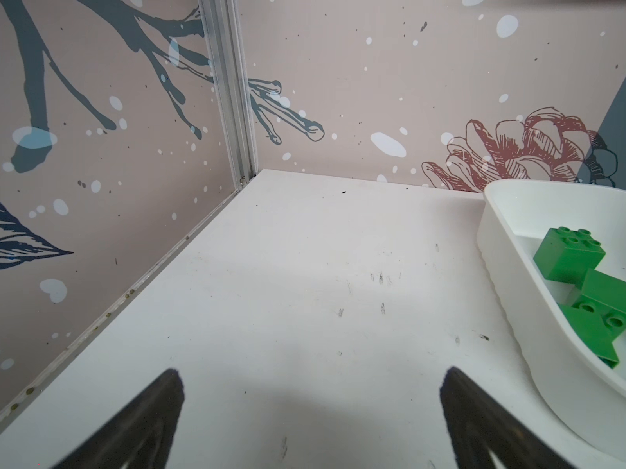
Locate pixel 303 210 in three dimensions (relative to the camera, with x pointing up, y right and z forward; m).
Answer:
(0.033, -0.014, 0.382)

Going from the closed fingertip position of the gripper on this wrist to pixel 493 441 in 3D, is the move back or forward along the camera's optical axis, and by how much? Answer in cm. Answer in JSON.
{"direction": "back", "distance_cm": 2.5}

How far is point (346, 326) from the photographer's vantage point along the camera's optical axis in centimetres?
23.5

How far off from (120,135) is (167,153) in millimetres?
69

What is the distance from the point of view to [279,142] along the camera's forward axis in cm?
50.1

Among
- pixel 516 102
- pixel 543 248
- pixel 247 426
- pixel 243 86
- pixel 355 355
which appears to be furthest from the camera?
pixel 243 86

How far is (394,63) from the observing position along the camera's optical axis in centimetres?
39.1

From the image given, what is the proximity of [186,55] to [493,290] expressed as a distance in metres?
0.47

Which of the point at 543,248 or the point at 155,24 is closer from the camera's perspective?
the point at 543,248

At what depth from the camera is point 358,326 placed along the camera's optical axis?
9.25 inches

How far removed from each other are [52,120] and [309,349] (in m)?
0.30

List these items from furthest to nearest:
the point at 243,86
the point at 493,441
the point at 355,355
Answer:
the point at 243,86, the point at 355,355, the point at 493,441

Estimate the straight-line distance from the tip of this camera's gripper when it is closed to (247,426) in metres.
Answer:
0.12

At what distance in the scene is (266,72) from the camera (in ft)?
1.45

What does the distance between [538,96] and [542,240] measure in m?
0.21

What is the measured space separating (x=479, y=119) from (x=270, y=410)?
0.45m

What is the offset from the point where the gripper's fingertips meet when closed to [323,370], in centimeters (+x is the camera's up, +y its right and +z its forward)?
(-4.9, 1.0, 11.1)

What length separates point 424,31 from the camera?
0.36m

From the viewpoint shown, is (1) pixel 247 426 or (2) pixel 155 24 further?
(2) pixel 155 24

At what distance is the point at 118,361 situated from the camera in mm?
213

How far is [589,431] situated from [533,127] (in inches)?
14.82

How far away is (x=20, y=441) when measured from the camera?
0.565 feet

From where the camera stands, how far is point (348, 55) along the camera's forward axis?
40.0cm

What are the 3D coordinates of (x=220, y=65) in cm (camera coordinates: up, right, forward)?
(25.5, -14.9, 41.8)

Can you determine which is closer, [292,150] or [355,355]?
[355,355]

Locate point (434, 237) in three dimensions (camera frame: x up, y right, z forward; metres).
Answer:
(-0.003, 0.149, 0.328)

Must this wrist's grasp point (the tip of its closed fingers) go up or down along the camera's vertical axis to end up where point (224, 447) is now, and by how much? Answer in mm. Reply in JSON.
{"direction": "down", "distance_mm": 78}
